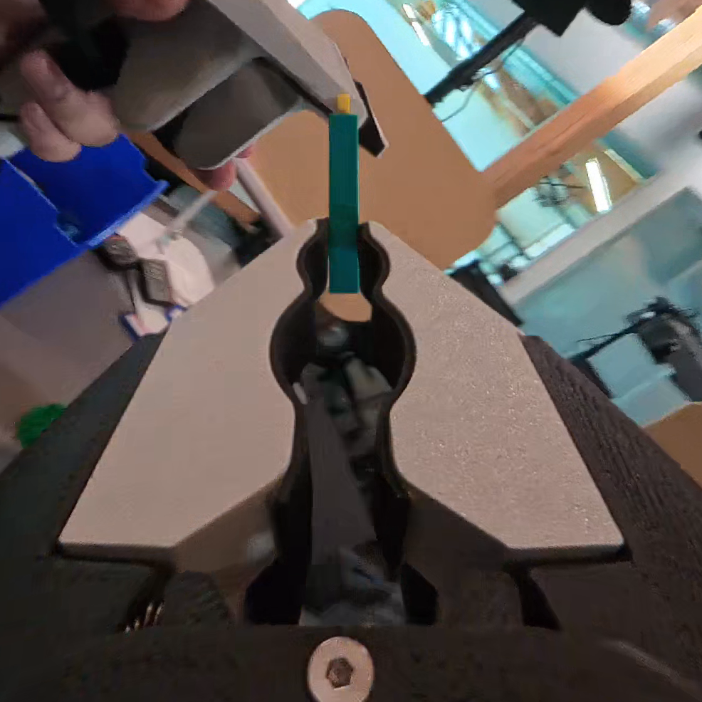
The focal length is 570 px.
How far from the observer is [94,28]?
0.165m

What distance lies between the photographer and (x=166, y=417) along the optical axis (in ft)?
0.271

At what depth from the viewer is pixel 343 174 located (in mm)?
137

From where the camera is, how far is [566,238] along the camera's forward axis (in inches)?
159.36

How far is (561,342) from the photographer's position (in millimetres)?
4063

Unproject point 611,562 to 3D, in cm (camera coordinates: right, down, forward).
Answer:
(2.9, 2.2, 6.7)

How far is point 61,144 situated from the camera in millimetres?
210

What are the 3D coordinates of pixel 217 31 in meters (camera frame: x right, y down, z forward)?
(-0.039, -0.093, 0.155)

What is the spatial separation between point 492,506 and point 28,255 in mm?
427

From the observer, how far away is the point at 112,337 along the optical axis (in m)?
0.544

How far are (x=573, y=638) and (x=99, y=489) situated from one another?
0.055 metres

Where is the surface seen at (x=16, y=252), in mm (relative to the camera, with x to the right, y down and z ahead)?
(-241, -74, 405)

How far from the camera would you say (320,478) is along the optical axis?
2.214 ft

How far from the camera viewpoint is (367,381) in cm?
286.4
